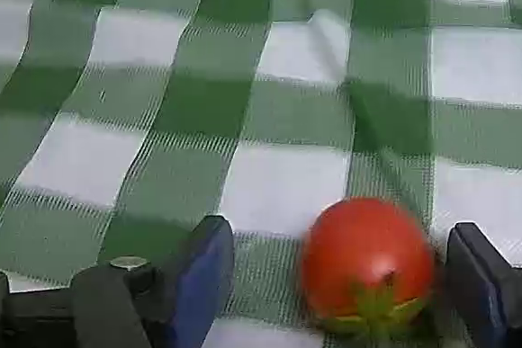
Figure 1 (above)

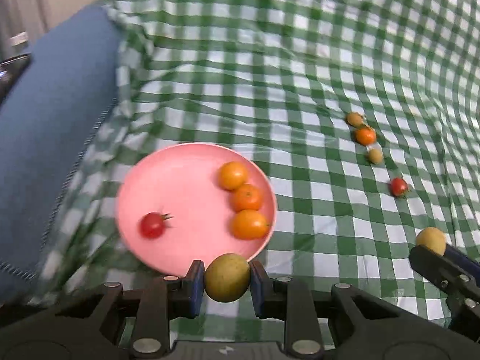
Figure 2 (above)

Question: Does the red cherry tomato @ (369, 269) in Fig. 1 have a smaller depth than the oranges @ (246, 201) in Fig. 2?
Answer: Yes.

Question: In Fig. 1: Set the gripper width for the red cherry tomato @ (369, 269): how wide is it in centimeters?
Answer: 3.0 cm.

